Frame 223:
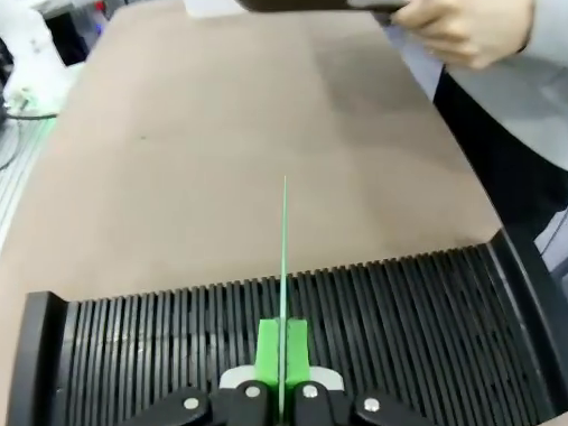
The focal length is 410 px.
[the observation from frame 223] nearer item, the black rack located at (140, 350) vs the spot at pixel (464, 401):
the spot at pixel (464, 401)
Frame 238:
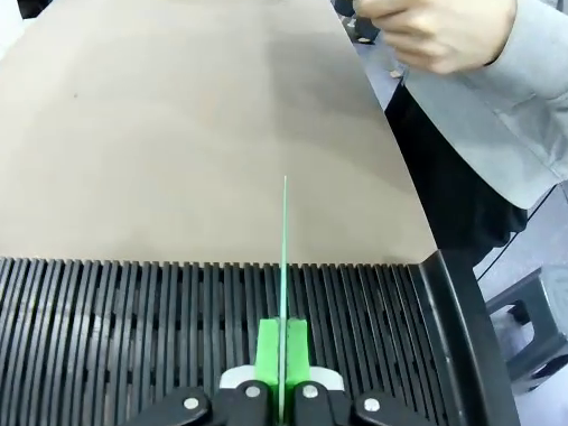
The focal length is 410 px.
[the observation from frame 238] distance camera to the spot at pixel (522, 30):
247 mm
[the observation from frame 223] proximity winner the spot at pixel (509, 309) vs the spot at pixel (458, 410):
the spot at pixel (458, 410)
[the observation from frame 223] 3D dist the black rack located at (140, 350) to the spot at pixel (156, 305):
44 mm
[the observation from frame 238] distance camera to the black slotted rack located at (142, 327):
263 mm
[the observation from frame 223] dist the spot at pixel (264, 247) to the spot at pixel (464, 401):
234 mm
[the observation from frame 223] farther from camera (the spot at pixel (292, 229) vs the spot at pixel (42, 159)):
the spot at pixel (42, 159)
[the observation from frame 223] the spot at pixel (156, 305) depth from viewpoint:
339 mm
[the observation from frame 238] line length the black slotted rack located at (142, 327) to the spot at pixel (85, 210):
145 mm
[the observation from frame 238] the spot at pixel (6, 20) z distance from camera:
713 mm
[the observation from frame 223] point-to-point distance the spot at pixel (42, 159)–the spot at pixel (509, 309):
636 mm
